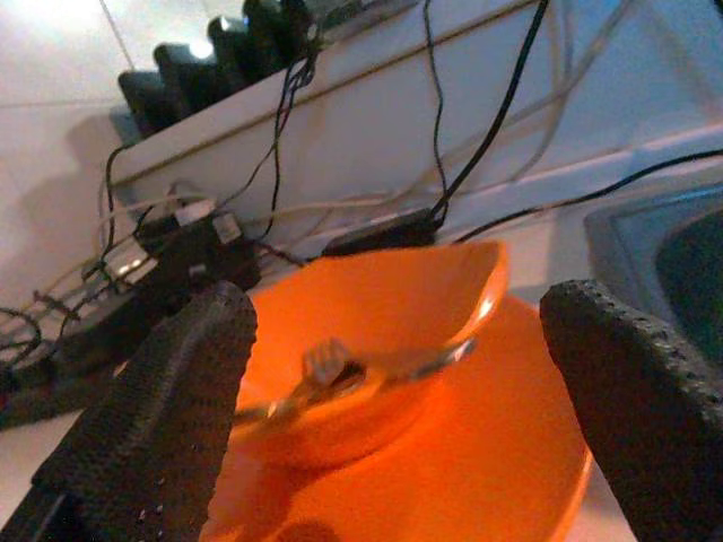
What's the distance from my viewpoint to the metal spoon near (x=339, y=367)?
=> 10.4 in.
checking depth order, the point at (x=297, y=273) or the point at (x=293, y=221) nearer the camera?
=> The point at (x=297, y=273).
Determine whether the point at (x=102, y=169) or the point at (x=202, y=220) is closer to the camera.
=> The point at (x=202, y=220).
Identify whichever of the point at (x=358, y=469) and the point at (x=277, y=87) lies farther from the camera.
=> The point at (x=277, y=87).
